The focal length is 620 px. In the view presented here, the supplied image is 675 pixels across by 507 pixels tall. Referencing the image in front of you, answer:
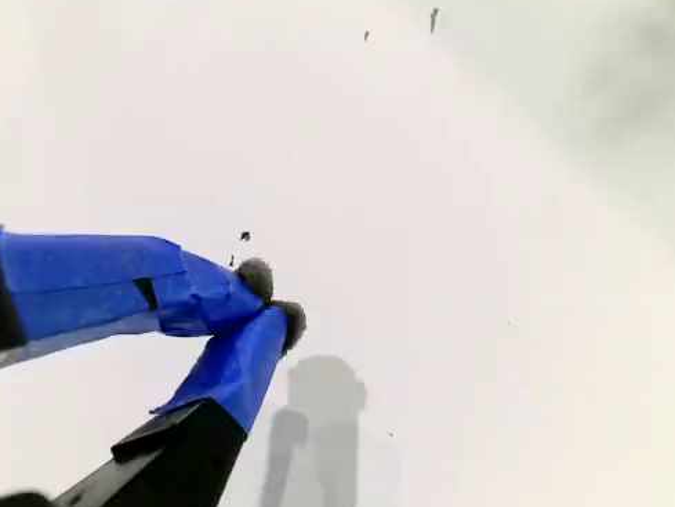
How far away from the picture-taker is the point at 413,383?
156mm

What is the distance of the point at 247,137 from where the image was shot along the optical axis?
202 millimetres

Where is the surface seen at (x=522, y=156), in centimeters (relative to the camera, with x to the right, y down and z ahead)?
(4.7, -2.4, 15.8)

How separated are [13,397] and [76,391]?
32 millimetres

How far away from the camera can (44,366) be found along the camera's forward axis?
21.9 centimetres

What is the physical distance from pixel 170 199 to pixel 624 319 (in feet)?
0.474

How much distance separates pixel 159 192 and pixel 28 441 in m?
0.095

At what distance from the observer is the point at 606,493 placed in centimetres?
13.0

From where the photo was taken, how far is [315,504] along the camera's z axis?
15.8cm

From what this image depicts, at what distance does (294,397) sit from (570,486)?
0.071 m

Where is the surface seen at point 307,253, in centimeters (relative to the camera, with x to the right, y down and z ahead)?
(-0.9, 0.0, 18.1)

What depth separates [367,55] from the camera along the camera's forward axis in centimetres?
18.8

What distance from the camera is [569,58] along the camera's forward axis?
15.9 cm

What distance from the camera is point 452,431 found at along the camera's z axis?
0.148 m

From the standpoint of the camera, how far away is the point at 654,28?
15.1 centimetres

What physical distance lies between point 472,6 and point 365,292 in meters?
0.086

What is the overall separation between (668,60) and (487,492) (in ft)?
0.354

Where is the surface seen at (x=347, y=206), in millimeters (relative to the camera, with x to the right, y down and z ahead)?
(3, -13, 179)
